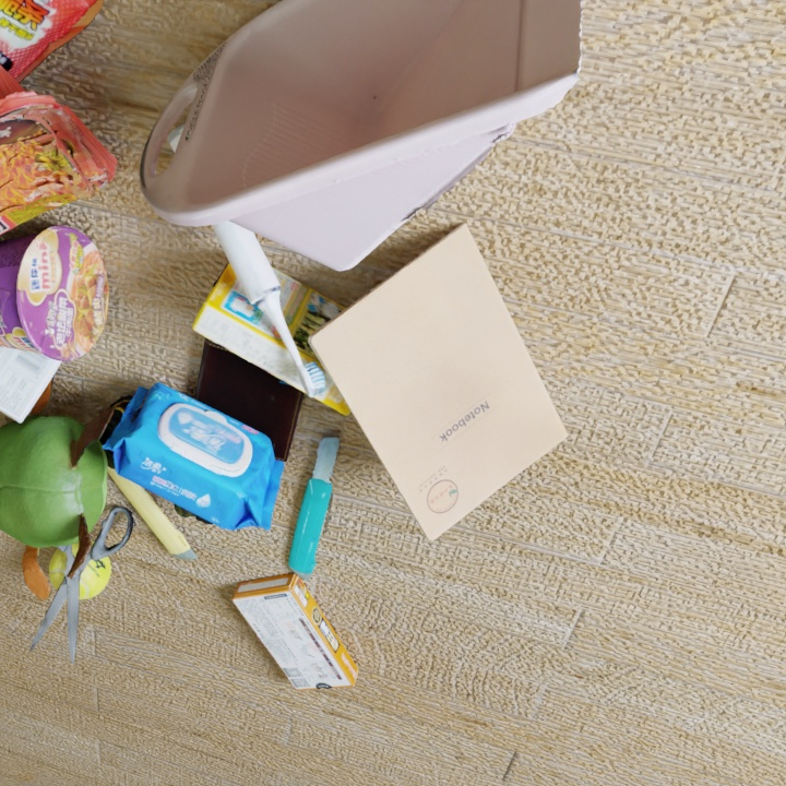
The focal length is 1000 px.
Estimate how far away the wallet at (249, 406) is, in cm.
88.9
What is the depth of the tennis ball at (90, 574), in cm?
107.3
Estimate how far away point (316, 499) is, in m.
0.946
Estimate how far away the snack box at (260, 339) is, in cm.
78.4
